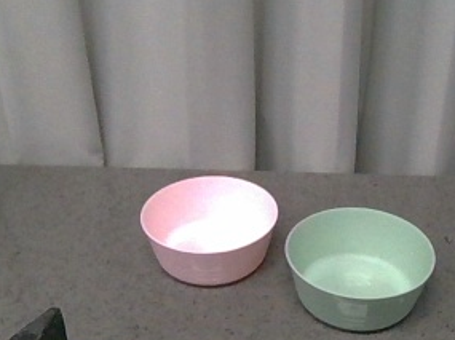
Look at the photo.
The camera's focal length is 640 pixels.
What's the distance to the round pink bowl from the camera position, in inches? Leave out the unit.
24.1

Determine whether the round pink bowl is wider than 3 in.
yes

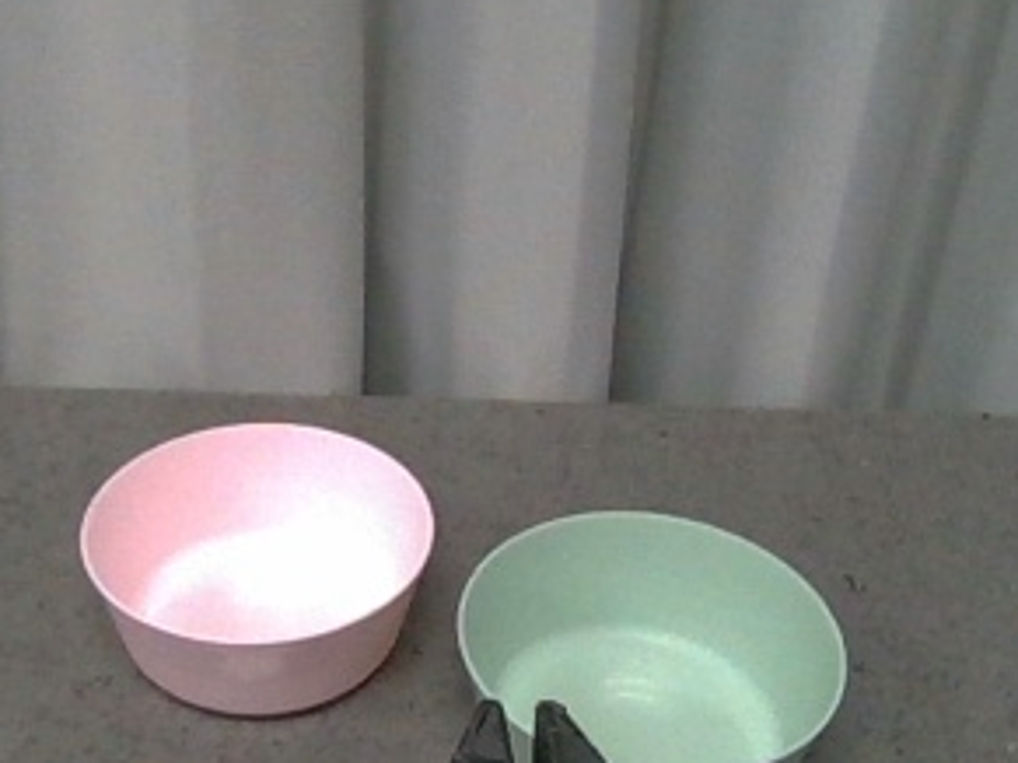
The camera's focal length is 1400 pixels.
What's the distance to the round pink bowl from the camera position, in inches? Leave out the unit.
20.9

